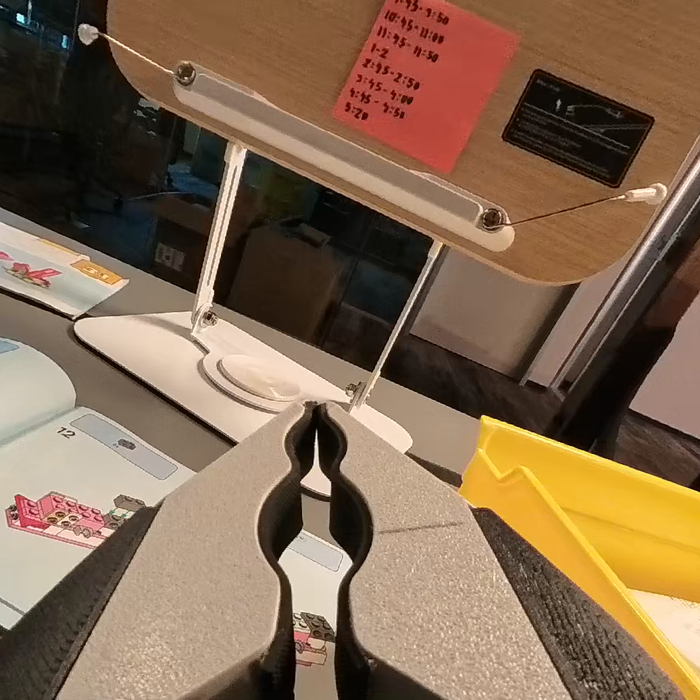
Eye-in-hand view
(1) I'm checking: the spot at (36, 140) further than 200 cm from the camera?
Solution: yes
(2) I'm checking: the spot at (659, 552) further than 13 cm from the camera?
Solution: yes
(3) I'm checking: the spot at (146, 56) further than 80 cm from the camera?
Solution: no
